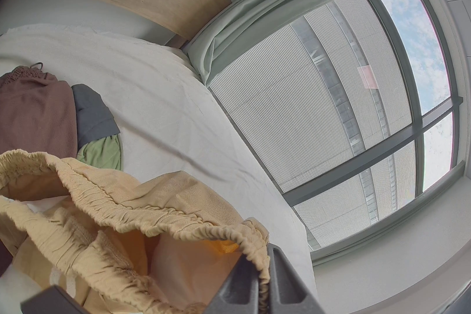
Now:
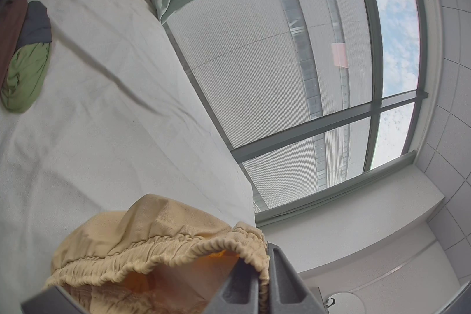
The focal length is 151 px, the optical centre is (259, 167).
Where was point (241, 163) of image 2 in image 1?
[293, 206]
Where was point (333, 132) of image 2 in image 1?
[380, 163]
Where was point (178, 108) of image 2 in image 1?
[239, 169]
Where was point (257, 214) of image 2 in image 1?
[310, 254]
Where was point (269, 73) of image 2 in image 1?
[311, 119]
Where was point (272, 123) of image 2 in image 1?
[320, 164]
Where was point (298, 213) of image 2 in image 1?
[353, 249]
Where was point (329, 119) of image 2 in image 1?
[375, 151]
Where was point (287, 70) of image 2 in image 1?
[328, 113]
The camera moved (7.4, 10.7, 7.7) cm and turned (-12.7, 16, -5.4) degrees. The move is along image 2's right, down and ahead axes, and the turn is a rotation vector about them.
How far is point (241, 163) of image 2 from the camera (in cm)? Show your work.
Same point in image 1: (293, 206)
Lens distortion: small
Without the rotation = (293, 206) rotated by (12.7, -16, 5.4) degrees = (248, 172)
Parallax in y = 172 − 163 = 9 px, too small to triangulate
Estimated depth ≈ 147.8 cm
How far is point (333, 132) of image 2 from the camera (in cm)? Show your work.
Same point in image 1: (380, 163)
Lens distortion: too large to triangulate
Estimated depth ≈ 145.0 cm
